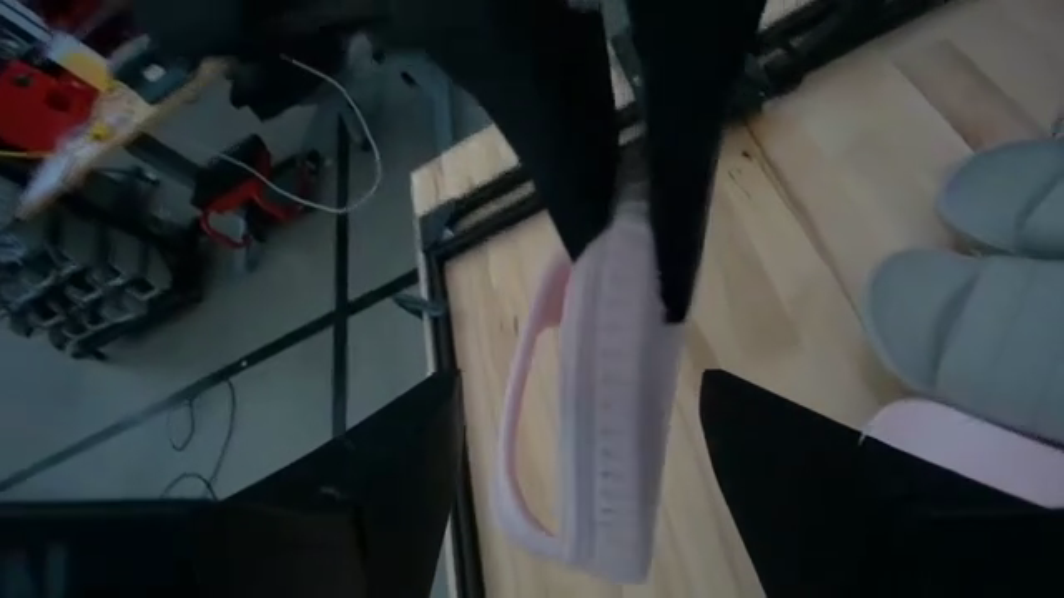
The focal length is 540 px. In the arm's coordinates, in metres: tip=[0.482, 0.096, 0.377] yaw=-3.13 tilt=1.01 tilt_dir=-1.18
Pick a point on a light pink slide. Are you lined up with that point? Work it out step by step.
Light pink slide: pixel (607, 382)
Spot straight below the gripper: (585, 397)
Error right in the picture ≈ 0.005 m
Error up in the picture ≈ 0.003 m
Picture right, in the arm's axes = (cos(yaw), sin(yaw)) = (cos(-3.13), sin(-3.13)) = (-1.000, -0.012)
Picture up, in the arm's axes = (-sin(yaw), cos(yaw)) = (0.012, -1.000)
Move = error right × picture right + error up × picture up = 0.005 × (-1.000, -0.012) + 0.003 × (0.012, -1.000) = (-0.005, -0.003) m
Goal = tip + move = (0.482, 0.096) + (-0.005, -0.003) = (0.477, 0.093) m
Distance to move = √((-0.005)² + (-0.003)²) = 0.006 m
Lined up (within 0.02 m)? 0.006 < 0.02, so yes
